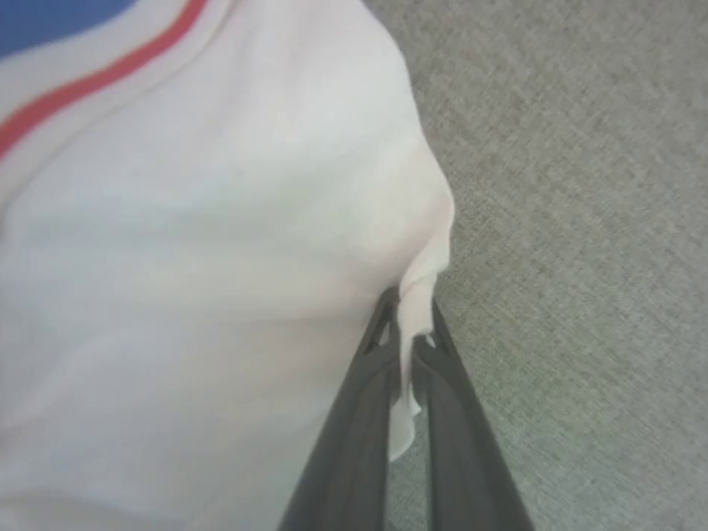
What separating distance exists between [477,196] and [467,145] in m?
0.012

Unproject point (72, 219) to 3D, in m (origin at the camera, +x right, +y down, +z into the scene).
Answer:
(-0.065, -0.011, 0.091)

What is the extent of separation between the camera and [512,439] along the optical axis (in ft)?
0.313

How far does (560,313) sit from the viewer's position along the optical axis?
0.290ft

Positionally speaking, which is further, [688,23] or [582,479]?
[582,479]

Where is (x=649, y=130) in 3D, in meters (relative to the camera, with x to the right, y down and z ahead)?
(0.071, -0.033, 0.079)

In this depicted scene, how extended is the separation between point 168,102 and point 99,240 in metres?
0.037

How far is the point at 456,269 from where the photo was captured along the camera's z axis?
0.089 m

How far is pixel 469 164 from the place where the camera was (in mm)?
84

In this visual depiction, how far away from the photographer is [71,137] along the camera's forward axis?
0.288 ft

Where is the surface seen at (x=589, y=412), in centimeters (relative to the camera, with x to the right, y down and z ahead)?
(6.4, 4.0, 9.2)

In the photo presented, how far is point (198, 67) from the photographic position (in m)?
0.084

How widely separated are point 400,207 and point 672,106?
7.0 cm

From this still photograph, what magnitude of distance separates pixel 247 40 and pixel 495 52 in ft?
0.183

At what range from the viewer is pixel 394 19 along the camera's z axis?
8.0 centimetres

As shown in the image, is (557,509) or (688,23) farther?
(557,509)

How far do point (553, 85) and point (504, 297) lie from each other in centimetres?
5.2

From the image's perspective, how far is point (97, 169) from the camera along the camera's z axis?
0.286 feet

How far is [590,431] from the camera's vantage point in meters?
0.093

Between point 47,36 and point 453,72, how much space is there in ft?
0.302
